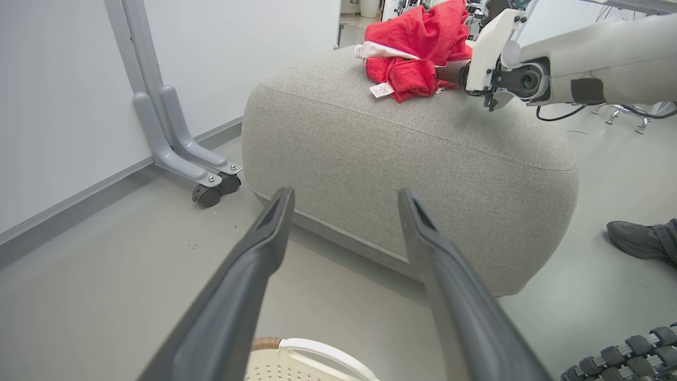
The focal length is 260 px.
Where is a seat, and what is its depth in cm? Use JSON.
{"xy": [402, 147], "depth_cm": 35.6}
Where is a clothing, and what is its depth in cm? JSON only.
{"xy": [418, 52], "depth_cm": 39.8}
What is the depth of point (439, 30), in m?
0.374
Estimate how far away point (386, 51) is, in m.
0.402
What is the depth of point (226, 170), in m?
0.666
